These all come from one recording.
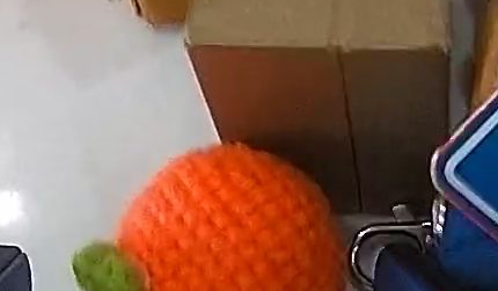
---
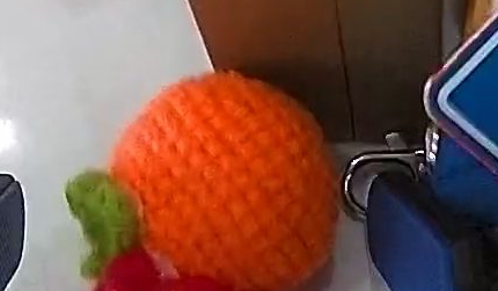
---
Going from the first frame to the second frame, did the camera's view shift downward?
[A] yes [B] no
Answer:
[A]
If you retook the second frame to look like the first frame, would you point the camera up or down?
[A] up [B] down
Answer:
[A]
